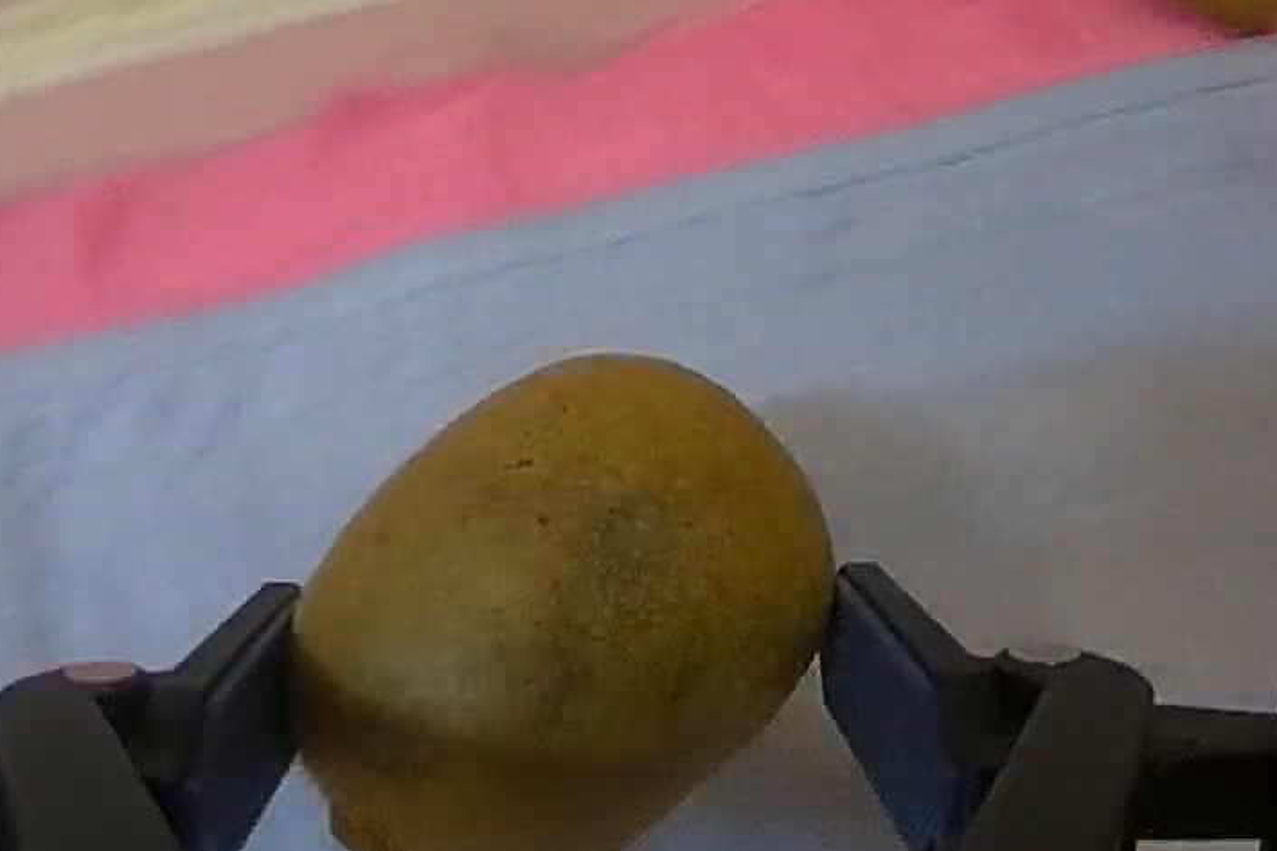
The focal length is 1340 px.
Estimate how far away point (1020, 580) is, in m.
0.243
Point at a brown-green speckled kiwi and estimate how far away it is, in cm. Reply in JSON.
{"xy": [565, 625], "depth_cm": 12.3}
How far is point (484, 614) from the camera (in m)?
0.123
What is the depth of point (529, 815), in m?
0.125
